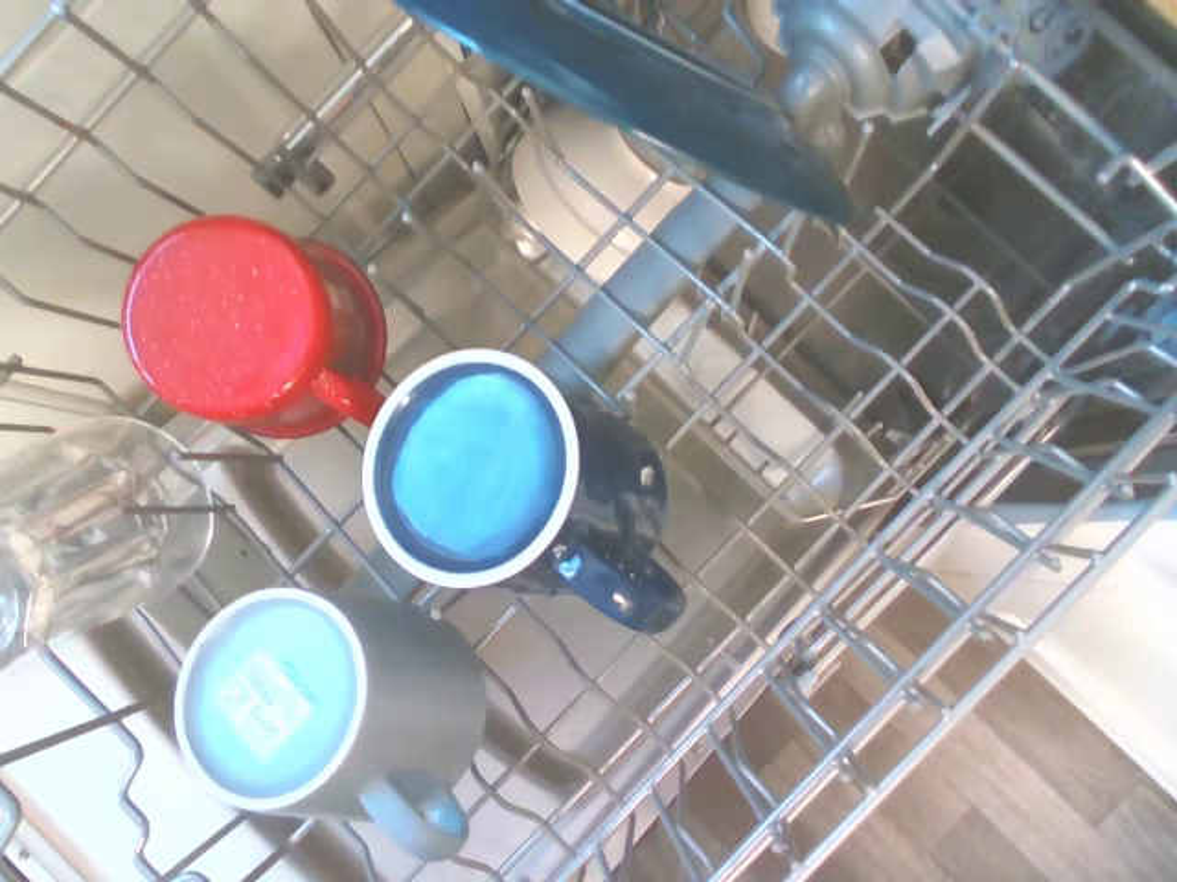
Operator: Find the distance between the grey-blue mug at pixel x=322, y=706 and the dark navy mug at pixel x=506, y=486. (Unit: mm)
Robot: 97 millimeters
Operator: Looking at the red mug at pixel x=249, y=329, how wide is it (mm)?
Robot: 102 millimeters
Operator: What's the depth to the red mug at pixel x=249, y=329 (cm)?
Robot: 41.1 centimeters
